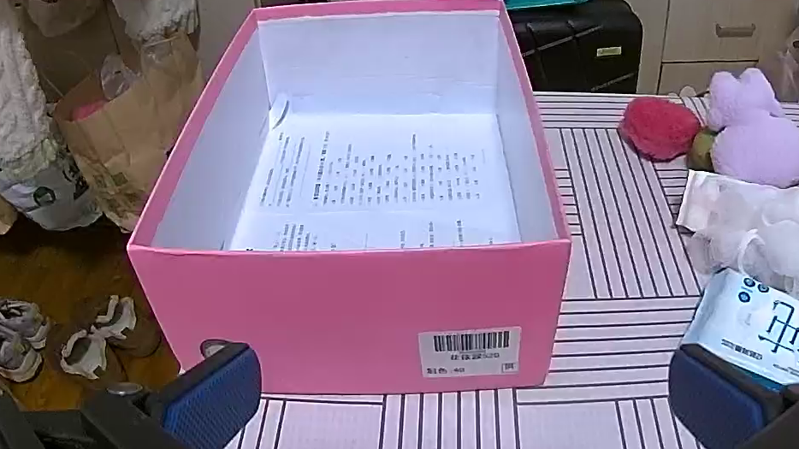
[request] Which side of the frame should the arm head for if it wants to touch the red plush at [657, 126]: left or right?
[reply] right
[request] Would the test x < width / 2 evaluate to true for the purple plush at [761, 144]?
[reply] no
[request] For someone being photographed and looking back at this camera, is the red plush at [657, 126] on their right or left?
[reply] left
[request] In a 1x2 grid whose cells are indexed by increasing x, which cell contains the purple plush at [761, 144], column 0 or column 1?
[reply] column 1
